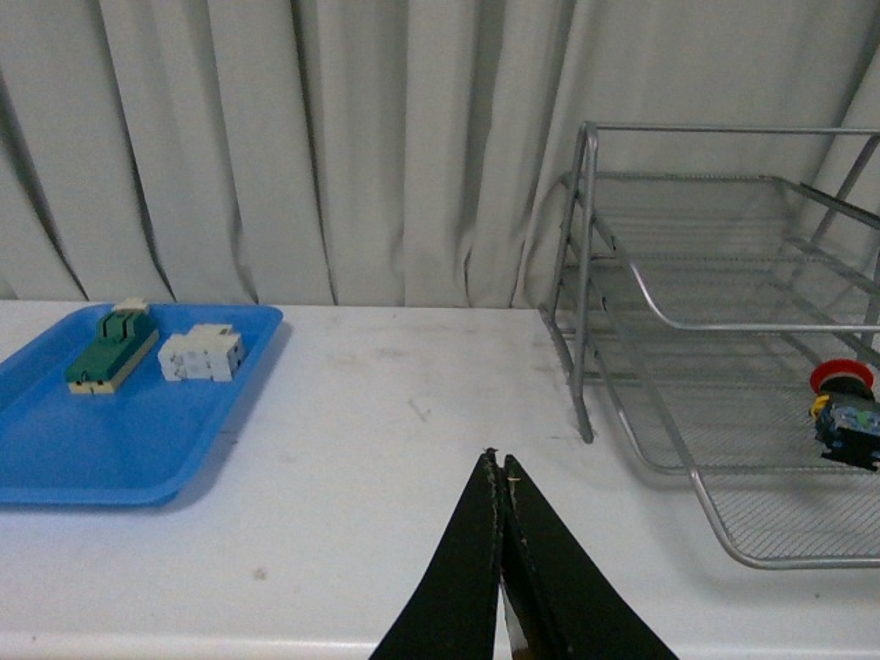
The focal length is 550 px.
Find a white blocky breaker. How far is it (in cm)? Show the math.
Location: (201, 352)
Edge pixels: (158, 352), (245, 352)
Apparent size = 245 - 158 = 87 px
Actual size ~ 8.7 cm
Distance from the camera = focal length * actual size / apparent size = 550 * 8.7 / 87 = 55.0 cm
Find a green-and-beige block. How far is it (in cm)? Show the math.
Location: (112, 351)
Edge pixels: (76, 394), (146, 309)
Apparent size = sqrt((146 - 76)**2 + (394 - 309)**2) = 110 px
Actual size ~ 12.3 cm
Distance from the camera = focal length * actual size / apparent size = 550 * 12.3 / 110 = 61.5 cm
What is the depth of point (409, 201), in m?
0.65
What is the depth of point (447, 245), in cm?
68.2
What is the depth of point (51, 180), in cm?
64.2
